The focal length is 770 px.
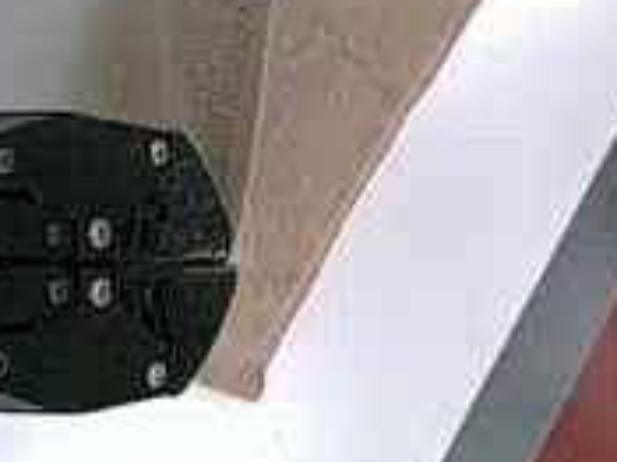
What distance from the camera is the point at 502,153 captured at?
534 mm

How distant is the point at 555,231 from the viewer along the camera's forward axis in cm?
58.9

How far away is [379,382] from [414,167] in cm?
14.5

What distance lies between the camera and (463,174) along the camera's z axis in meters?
0.52

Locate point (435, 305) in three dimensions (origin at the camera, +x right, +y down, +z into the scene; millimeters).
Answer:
(88, 51, 527)

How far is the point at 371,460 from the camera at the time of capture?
525mm

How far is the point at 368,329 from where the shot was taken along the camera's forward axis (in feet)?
1.63

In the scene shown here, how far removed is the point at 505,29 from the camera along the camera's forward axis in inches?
20.01

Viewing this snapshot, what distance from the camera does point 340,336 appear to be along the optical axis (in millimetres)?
483

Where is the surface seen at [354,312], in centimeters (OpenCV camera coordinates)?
(3.0, 5.1, 48.5)

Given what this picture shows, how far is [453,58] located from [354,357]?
202mm

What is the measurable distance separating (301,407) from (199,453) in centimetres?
6.7

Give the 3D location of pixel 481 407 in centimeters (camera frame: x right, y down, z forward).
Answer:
(43.6, 45.0, 190.0)

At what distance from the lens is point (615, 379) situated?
2.29 meters

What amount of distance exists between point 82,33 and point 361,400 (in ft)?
0.90

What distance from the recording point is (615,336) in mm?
2228

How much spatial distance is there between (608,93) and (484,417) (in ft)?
4.81
